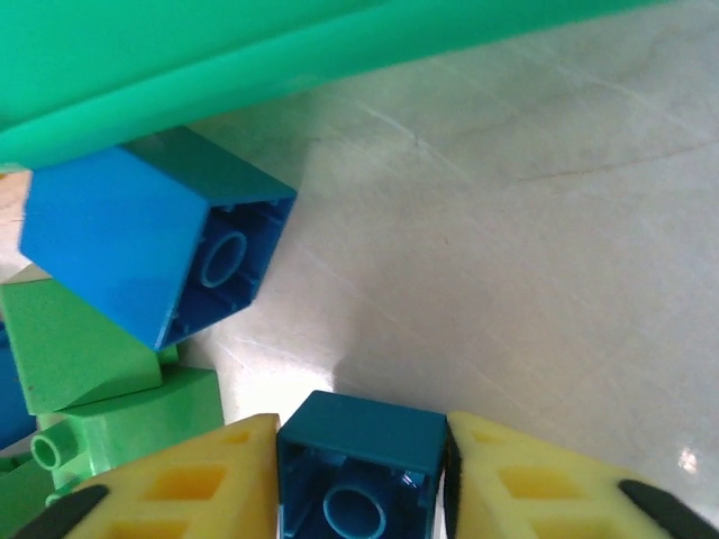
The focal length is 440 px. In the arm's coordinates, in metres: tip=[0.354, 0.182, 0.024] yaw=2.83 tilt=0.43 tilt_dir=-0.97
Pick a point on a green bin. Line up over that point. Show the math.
Green bin: pixel (282, 57)
Where the gripper would land: (361, 437)
Gap right in the picture ≈ -0.001 m
Gap up in the picture ≈ 0.068 m
Picture right, in the arm's axes = (cos(yaw), sin(yaw)) = (cos(2.83), sin(2.83)) = (-0.952, 0.307)
Picture up, in the arm's axes = (-sin(yaw), cos(yaw)) = (-0.307, -0.952)
Move = gap right × picture right + gap up × picture up = -0.001 × (-0.952, 0.307) + 0.068 × (-0.307, -0.952) = (-0.020, -0.065) m
New position = tip + move = (0.354, 0.182) + (-0.020, -0.065) = (0.334, 0.117) m
Length of the move = √((-0.020)² + (-0.065)²) = 0.068 m
Lined up already (within 0.02 m)? 0.068 ≥ 0.02, so no
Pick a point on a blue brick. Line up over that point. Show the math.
Blue brick: pixel (360, 431)
Where the gripper would land: (361, 437)
Gap right in the picture ≈ 0.001 m
Gap up in the picture ≈ 0.003 m
Picture right, in the arm's axes = (cos(yaw), sin(yaw)) = (cos(2.83), sin(2.83)) = (-0.952, 0.307)
Picture up, in the arm's axes = (-sin(yaw), cos(yaw)) = (-0.307, -0.952)
Move = gap right × picture right + gap up × picture up = 0.001 × (-0.952, 0.307) + 0.003 × (-0.307, -0.952) = (-0.002, -0.003) m
New position = tip + move = (0.354, 0.182) + (-0.002, -0.003) = (0.352, 0.179) m
Length of the move = √((-0.002)² + (-0.003)²) = 0.004 m
Lined up already (within 0.02 m)? 0.004 < 0.02, so yes
